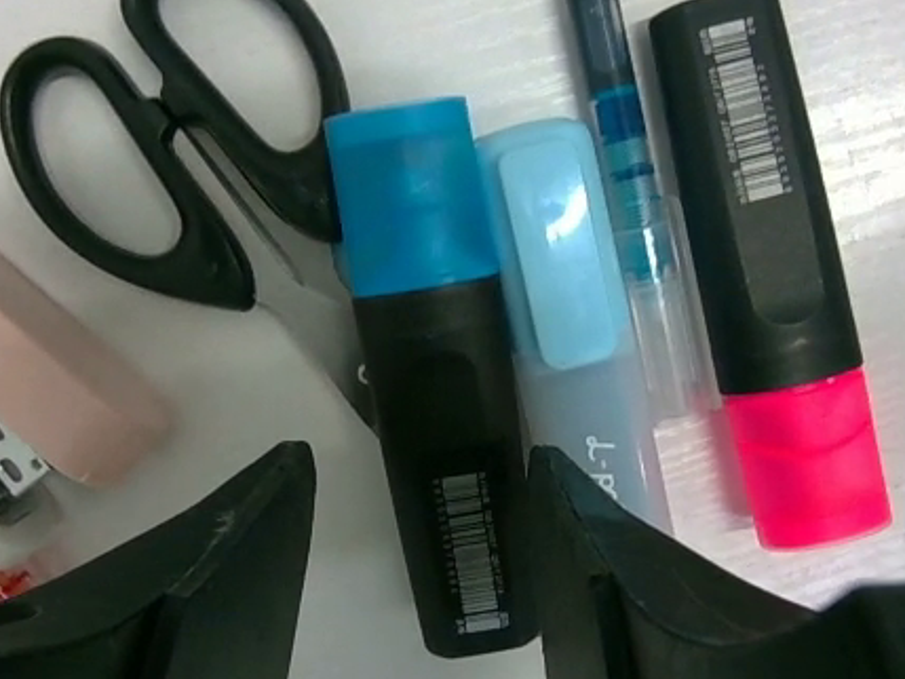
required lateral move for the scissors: left
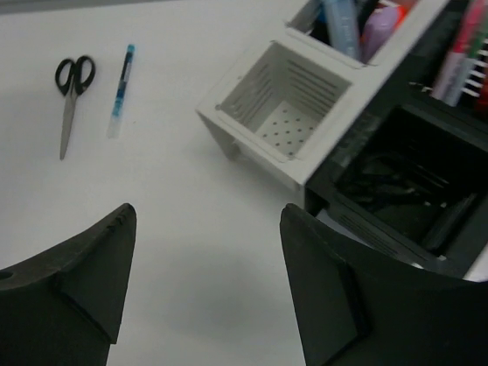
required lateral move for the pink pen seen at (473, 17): right
